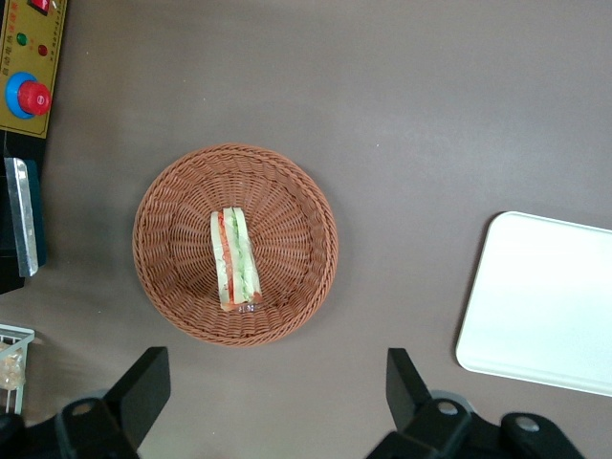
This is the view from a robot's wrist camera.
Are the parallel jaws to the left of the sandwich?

nope

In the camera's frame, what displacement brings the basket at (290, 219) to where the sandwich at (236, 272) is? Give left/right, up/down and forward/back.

left: 2.6 inches, then down: 2.9 inches, then back: 3.0 inches

